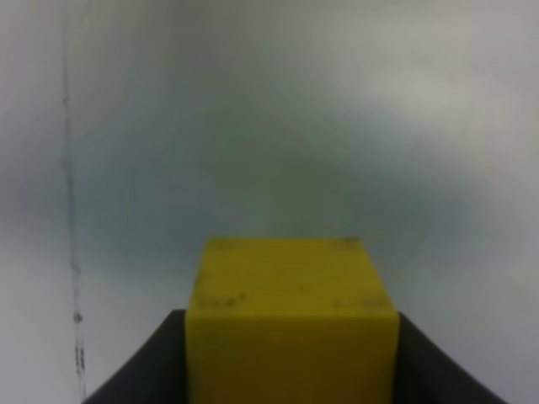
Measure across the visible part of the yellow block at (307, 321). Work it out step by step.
True size: about 4.0 cm
Edges: (186, 321), (397, 321)
Size in the image = 397 - 186 = 211 px
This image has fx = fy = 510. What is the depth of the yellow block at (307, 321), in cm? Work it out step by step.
Depth = focal length * true size / size in the image = 510 * 4.0 / 211 = 9.7 cm
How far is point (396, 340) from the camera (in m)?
0.101
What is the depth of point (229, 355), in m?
0.097
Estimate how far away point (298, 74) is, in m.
0.146
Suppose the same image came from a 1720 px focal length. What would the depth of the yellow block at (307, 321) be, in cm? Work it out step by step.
Depth = focal length * true size / size in the image = 1720 * 4.0 / 211 = 32.6 cm
